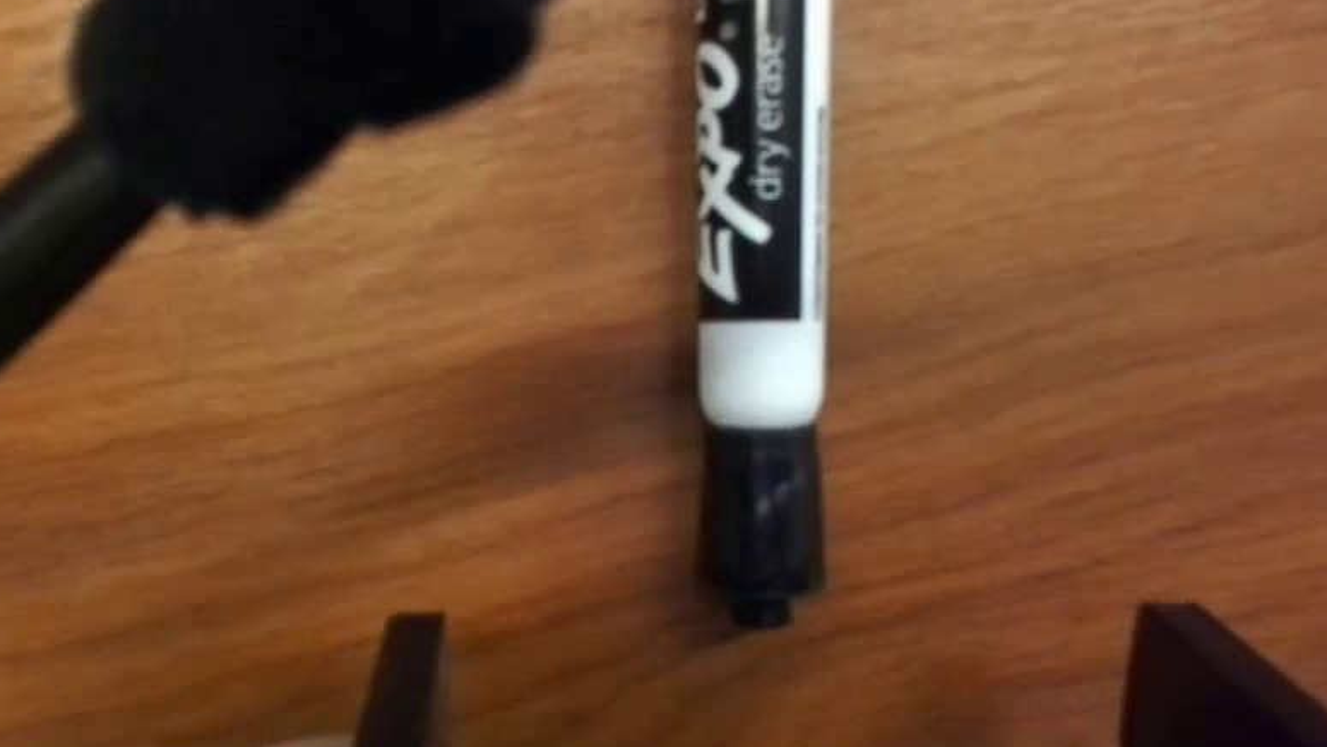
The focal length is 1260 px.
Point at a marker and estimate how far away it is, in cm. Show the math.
Pixel: (769, 543)
Opposite edges: (698, 258), (826, 260)
Size in pixels = sqrt((826 - 698)**2 + (260 - 258)**2) = 128 px
Physical size ~ 1.7 cm
Distance = focal length * physical size / size in pixels = 1260 * 1.7 / 128 = 16.7 cm
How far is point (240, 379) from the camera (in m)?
0.178
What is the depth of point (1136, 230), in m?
0.180
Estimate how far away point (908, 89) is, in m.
0.177
